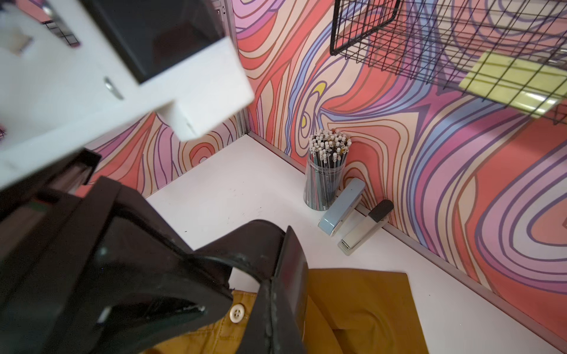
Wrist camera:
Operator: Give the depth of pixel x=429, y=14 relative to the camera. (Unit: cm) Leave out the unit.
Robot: 28.0
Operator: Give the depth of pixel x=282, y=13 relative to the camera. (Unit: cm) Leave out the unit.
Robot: 43.5
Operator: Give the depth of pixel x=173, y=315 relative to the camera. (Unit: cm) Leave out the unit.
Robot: 10.1
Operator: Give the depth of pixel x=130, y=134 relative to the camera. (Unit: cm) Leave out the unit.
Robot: 52.9
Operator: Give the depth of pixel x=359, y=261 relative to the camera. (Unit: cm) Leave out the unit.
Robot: 44.3
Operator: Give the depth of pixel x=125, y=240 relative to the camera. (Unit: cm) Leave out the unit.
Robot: 7.3
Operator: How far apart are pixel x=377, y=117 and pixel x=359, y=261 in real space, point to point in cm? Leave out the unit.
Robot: 29.3
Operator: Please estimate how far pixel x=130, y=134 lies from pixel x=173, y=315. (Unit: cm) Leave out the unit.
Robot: 56.8
